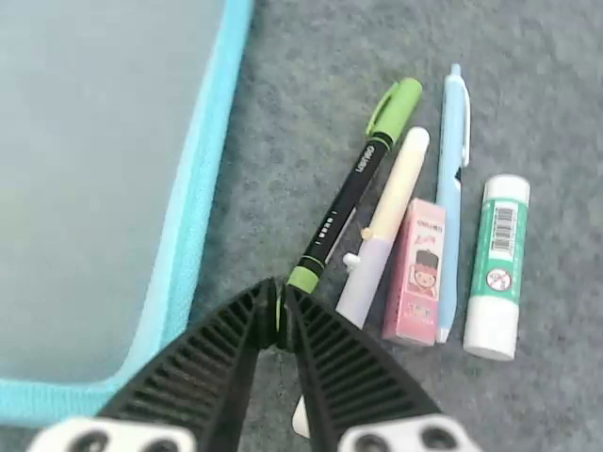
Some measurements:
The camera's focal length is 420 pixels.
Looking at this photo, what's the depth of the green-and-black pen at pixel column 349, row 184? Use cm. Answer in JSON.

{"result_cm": 18.1}

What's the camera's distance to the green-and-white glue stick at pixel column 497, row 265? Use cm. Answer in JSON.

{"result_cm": 18.4}

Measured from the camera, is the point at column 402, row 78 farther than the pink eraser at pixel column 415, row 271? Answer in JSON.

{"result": true}

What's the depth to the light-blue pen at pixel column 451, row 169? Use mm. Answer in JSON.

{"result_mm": 203}

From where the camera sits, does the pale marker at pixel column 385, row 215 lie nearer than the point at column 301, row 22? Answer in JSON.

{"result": true}

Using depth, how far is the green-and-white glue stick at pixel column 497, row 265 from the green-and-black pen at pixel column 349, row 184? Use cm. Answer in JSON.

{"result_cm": 7.3}

